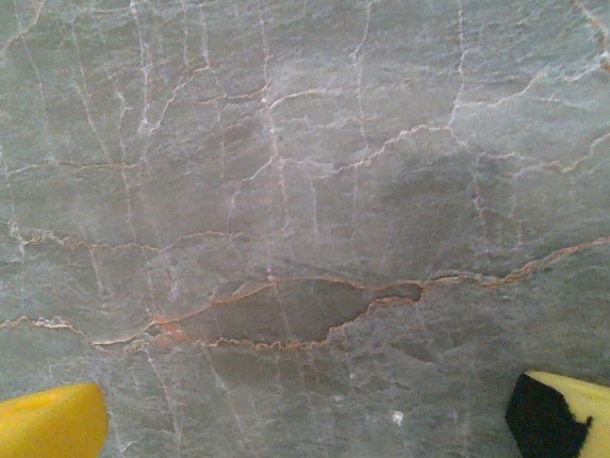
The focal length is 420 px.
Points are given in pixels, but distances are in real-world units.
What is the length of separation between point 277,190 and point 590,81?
0.071 meters

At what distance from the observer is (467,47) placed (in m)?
0.091

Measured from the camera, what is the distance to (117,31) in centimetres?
11.6

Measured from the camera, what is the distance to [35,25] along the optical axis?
12.4 centimetres

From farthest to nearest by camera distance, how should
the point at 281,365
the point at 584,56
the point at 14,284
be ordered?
the point at 14,284 → the point at 281,365 → the point at 584,56

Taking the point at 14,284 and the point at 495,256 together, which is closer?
the point at 495,256

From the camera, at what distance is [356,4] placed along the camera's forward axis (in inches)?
3.81

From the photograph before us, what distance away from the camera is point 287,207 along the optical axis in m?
0.105

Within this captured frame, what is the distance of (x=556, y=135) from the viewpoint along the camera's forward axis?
0.286 ft

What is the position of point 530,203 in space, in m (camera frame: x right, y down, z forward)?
(0.048, -0.005, 0.089)

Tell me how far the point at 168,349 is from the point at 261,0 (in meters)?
0.096

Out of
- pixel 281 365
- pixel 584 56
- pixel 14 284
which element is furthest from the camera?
pixel 14 284

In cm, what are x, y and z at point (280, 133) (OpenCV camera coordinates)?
(-0.6, -2.3, 10.4)

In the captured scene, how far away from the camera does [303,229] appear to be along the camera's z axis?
0.341ft

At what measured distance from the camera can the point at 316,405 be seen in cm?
10.6

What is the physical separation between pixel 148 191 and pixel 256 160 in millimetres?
33

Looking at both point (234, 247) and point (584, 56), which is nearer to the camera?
point (584, 56)

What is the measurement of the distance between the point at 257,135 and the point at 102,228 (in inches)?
2.16

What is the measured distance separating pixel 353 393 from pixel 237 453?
39 millimetres

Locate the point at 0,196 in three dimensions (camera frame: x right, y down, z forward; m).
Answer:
(-0.097, -0.010, 0.132)

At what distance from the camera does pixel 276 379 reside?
10.9 cm

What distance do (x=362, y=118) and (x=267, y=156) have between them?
0.025 m
